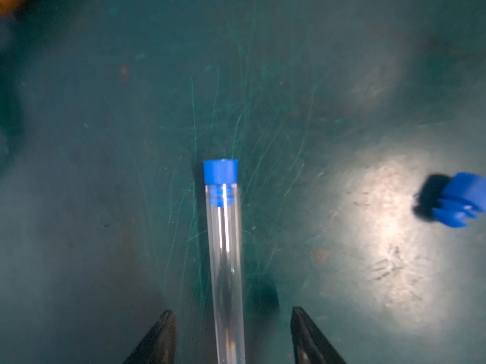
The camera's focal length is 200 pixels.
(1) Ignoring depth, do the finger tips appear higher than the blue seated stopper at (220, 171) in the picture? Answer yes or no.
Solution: no
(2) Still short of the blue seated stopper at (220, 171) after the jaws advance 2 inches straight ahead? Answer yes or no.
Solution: no
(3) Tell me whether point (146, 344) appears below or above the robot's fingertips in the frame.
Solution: below
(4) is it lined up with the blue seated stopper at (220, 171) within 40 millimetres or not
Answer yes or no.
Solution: no
